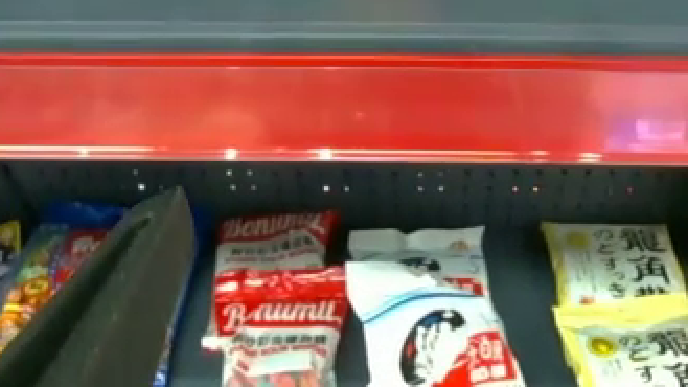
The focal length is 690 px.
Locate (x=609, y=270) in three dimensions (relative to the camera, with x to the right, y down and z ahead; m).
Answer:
(0.265, 0.077, 0.654)

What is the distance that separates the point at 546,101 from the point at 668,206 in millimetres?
508

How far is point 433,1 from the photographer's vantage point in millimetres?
273

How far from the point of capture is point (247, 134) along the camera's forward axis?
266mm

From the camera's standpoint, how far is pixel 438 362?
0.56m

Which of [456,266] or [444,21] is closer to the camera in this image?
[444,21]

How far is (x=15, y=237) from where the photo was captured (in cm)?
74.9

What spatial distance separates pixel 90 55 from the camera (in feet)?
0.88

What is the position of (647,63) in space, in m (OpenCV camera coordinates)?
(0.111, -0.047, 0.245)

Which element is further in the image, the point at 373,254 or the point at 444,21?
the point at 373,254

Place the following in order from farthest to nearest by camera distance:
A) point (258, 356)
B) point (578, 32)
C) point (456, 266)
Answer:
point (456, 266)
point (258, 356)
point (578, 32)

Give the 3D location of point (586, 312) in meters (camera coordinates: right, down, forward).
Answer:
(0.230, 0.113, 0.622)

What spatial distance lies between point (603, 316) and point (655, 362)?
0.07 meters

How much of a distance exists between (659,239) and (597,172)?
99 millimetres

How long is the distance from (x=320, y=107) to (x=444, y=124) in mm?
46

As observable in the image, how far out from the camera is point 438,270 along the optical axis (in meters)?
0.66

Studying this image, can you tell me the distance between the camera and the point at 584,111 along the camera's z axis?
0.824ft

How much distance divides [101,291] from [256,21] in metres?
0.18

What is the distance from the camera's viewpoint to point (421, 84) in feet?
0.83

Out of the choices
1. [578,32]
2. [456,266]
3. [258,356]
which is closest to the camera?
[578,32]

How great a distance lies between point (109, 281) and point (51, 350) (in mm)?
15

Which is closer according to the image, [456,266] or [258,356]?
[258,356]

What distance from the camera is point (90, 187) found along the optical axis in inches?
29.38
